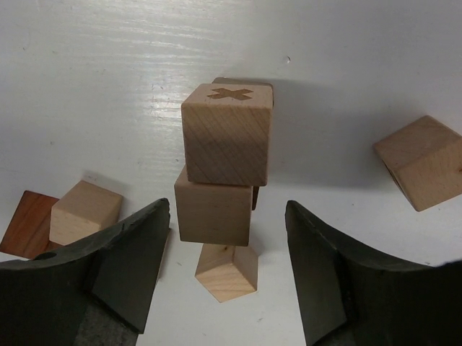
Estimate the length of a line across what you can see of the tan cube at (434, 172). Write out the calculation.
Actual span ≈ 4.1 cm
Endpoints: (407, 125), (449, 199)
Span in pixels = √((449 − 407)² + (199 − 125)²) = 85 px
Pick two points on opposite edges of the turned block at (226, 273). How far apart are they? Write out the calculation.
Actual span ≈ 4.0 cm
Endpoints: (196, 272), (257, 275)
Span in pixels = √((257 − 196)² + (275 − 272)²) = 61 px
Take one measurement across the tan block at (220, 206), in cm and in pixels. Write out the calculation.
Actual span ≈ 3.0 cm
Endpoints: (176, 202), (251, 210)
Span in pixels = √((251 − 176)² + (210 − 202)²) = 75 px
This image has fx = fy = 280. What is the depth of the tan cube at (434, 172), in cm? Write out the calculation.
Distance from the camera = focal length × actual span / span in pixels = 280 × 4.1 / 85 = 13.5 cm
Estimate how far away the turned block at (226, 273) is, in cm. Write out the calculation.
Distance from the camera = focal length × actual span / span in pixels = 280 × 4.0 / 61 = 18.4 cm
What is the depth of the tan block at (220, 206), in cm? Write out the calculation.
Distance from the camera = focal length × actual span / span in pixels = 280 × 3.0 / 75 = 11.2 cm
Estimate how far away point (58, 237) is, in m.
0.172
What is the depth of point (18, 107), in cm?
16.4
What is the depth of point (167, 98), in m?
0.152
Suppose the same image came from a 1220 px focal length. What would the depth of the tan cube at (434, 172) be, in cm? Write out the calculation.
Distance from the camera = focal length × actual span / span in pixels = 1220 × 4.1 / 85 = 58.8 cm
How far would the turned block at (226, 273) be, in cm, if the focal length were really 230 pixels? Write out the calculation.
Distance from the camera = focal length × actual span / span in pixels = 230 × 4.0 / 61 = 15.1 cm
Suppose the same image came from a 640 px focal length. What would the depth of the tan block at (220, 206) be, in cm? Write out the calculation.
Distance from the camera = focal length × actual span / span in pixels = 640 × 3.0 / 75 = 25.6 cm
